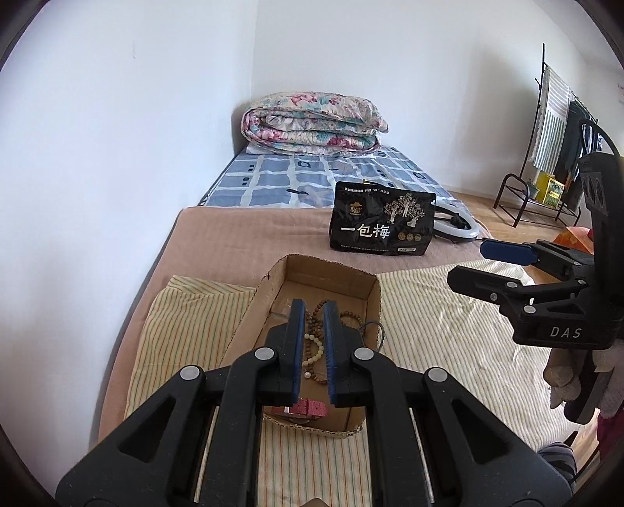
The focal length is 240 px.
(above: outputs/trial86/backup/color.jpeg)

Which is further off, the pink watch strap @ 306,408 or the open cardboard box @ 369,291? open cardboard box
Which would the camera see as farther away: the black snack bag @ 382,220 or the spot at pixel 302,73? spot at pixel 302,73
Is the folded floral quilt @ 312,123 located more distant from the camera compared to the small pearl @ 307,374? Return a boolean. True
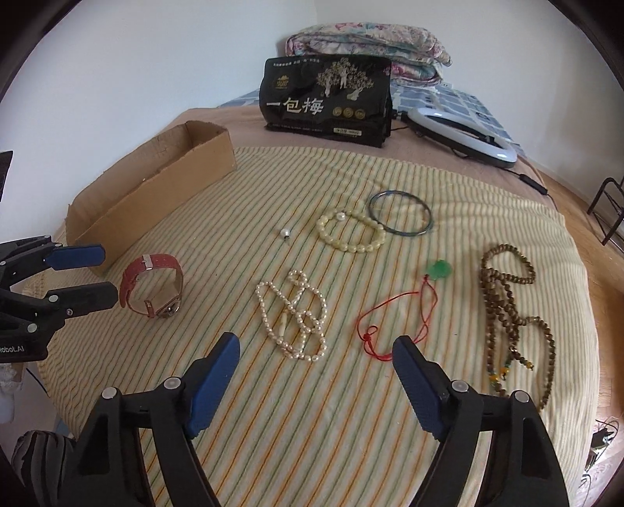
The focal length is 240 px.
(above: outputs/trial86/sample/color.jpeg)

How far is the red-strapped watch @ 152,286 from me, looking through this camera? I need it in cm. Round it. 20
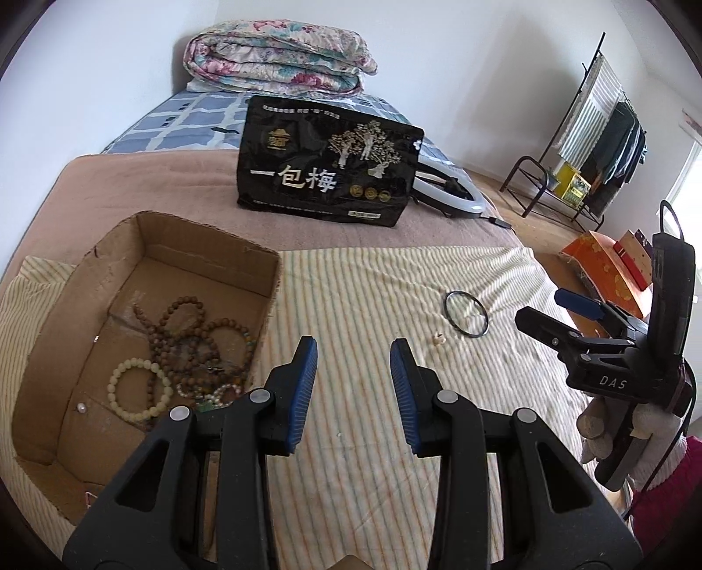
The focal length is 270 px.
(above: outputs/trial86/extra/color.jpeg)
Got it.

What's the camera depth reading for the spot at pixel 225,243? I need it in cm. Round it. 22
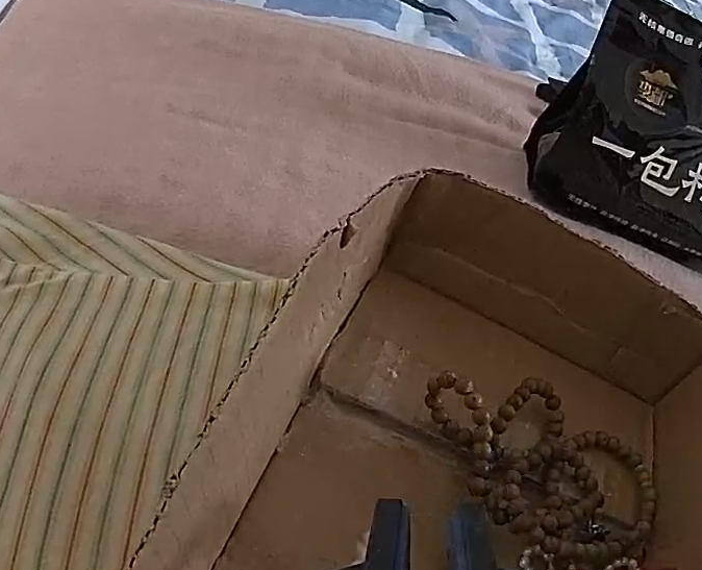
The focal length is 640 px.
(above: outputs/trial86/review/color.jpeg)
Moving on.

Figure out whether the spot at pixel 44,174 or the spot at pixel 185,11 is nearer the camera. spot at pixel 44,174
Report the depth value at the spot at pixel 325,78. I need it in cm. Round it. 44
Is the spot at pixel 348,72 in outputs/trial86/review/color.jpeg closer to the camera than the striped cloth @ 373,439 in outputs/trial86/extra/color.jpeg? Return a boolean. False
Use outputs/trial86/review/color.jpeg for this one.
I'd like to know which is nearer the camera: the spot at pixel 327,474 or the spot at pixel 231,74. spot at pixel 327,474
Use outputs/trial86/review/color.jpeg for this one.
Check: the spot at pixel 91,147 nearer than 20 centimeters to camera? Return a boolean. False
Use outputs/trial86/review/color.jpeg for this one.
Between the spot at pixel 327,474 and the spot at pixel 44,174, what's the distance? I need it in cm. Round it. 21
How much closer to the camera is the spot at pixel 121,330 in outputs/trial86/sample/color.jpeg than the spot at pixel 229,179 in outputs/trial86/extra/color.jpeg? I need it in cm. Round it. 20
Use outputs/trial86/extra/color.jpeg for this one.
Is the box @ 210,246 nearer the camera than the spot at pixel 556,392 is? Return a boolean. True
